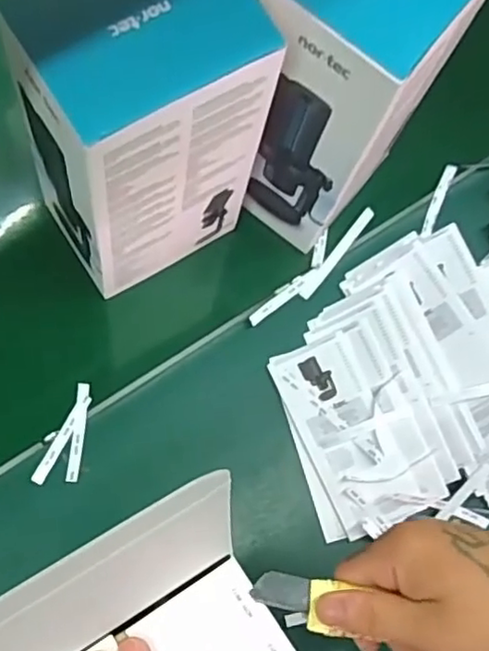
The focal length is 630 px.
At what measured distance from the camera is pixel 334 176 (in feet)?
1.814

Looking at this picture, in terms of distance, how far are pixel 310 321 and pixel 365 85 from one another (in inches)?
8.74

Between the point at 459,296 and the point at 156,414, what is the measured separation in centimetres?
29.5

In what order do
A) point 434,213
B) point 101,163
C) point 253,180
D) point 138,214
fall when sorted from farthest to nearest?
point 434,213 → point 253,180 → point 138,214 → point 101,163

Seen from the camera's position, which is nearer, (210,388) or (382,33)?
(382,33)

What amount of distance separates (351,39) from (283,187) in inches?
6.33

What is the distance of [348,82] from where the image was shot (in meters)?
0.475

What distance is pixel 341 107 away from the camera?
19.43 inches

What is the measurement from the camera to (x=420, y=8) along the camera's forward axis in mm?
472

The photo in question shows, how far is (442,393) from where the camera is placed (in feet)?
1.928

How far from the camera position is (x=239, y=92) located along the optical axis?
0.460 m

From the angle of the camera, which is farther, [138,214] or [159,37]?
[138,214]

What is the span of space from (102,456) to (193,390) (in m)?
0.104

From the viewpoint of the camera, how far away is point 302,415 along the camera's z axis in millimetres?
592

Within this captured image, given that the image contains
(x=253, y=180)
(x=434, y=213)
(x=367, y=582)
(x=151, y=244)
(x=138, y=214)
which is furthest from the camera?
(x=434, y=213)

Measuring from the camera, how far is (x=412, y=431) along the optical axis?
58.2cm

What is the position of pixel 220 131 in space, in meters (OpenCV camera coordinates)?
(-0.020, -0.132, 0.487)

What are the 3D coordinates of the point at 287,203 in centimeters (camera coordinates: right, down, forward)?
(3.6, -10.4, 61.7)

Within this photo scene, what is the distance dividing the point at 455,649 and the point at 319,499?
292 mm

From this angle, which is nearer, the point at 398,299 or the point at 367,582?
the point at 367,582

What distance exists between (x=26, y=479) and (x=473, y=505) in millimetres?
413

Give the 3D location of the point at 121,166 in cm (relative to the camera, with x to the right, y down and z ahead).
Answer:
(-8.3, -10.0, 43.9)

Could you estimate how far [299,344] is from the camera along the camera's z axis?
0.617m
